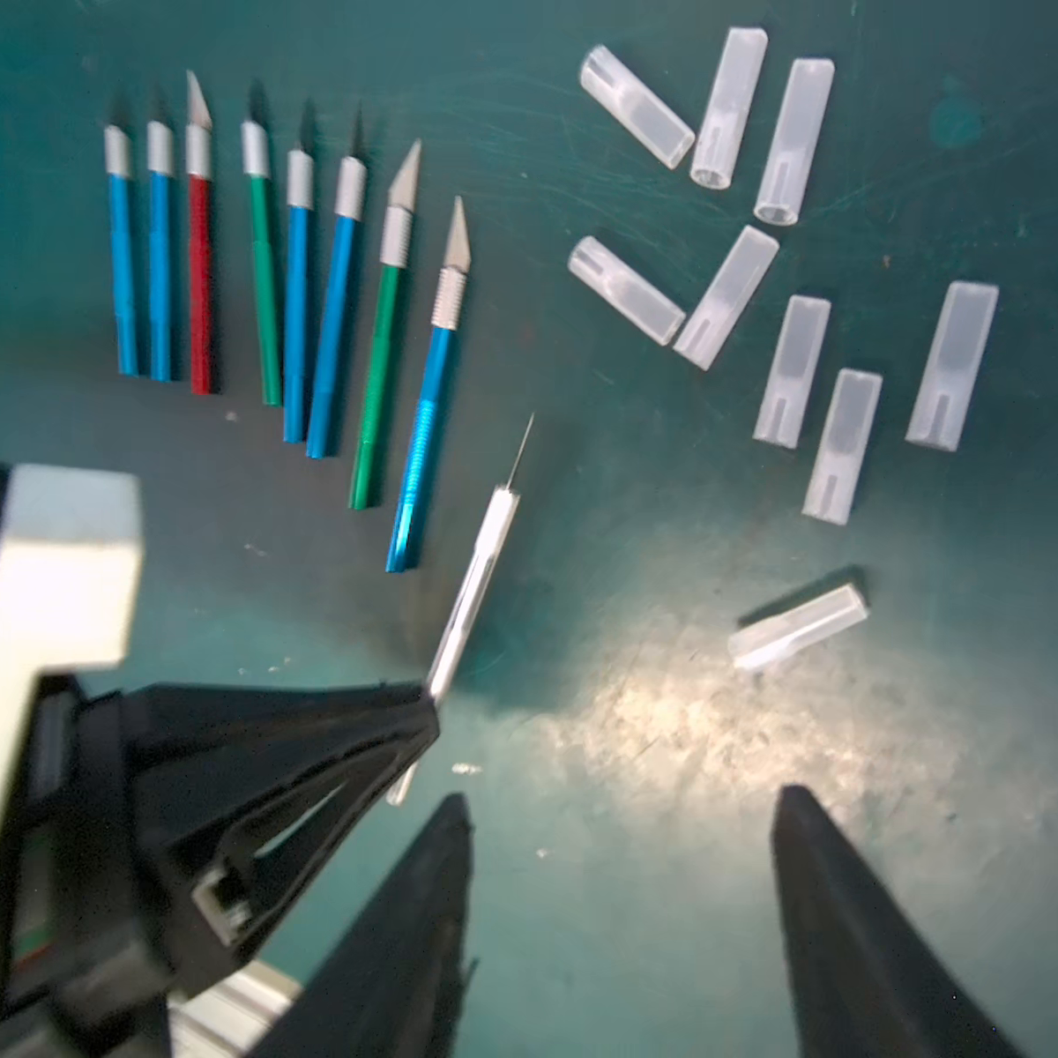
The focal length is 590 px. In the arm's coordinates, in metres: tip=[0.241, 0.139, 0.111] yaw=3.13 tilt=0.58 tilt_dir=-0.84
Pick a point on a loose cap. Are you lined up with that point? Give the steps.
Loose cap: pixel (799, 628)
Going straight down, the gripper lands at: (748, 651)
Error right in the image ≈ 0.015 m
Error up in the image ≈ 0.008 m
Image right, in the arm's axes = (cos(yaw), sin(yaw)) = (cos(3.13), sin(3.13)) = (-1.000, 0.012)
Image up, in the arm's axes = (-sin(yaw), cos(yaw)) = (-0.012, -1.000)
Move = error right × image right + error up × image up = 0.015 × (-1.000, 0.012) + 0.008 × (-0.012, -1.000) = (-0.015, -0.008) m
Goal = tip + move = (0.241, 0.139) + (-0.015, -0.008) = (0.226, 0.131) m
Distance to move = √((-0.015)² + (-0.008)²) = 0.017 m
Lined up (within 0.02 m)? 0.017 < 0.02, so yes
